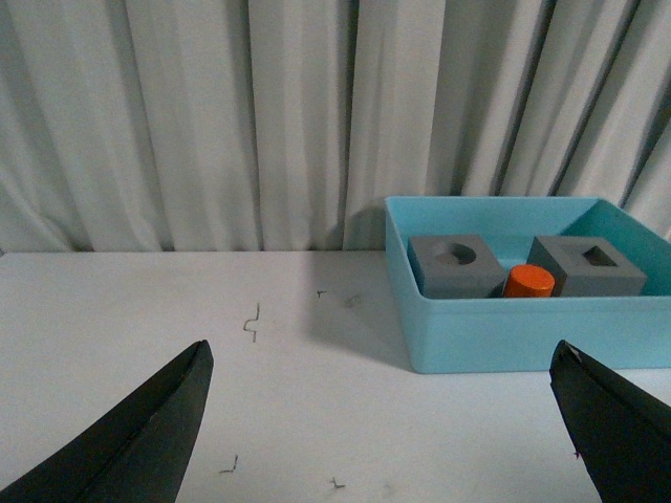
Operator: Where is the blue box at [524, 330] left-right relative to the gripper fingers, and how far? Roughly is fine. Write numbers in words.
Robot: right: seventeen centimetres
